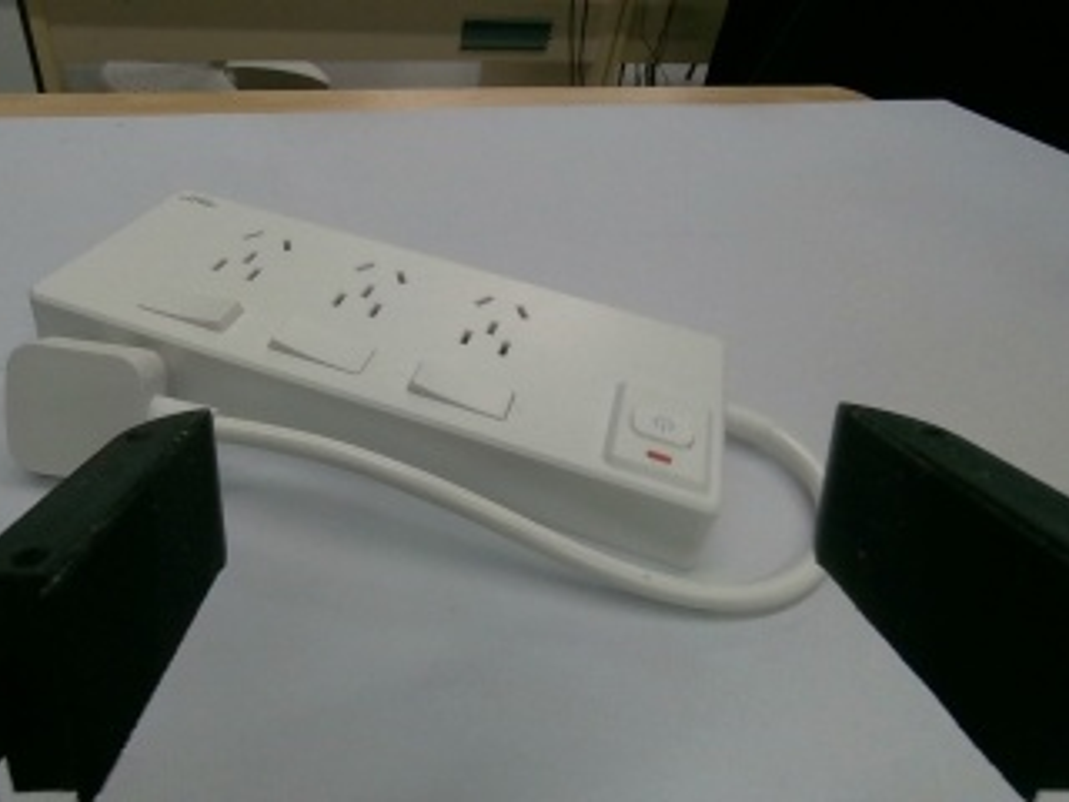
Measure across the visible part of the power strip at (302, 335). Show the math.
Physical size ≈ 21.0 cm
Endpoints: (69, 266), (719, 461)
Size in pixels = √((719 − 69)² + (461 − 266)²) = 679 px
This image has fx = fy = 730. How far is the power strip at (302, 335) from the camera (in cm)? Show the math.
Depth = focal length × physical size ÷ size in pixels = 730 × 21.0 ÷ 679 = 22.6 cm
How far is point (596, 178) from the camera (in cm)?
40.4
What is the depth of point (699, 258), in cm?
34.8
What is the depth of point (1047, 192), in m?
0.49
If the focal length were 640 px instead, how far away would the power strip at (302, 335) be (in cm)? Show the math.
Depth = focal length × physical size ÷ size in pixels = 640 × 21.0 ÷ 679 = 19.8 cm
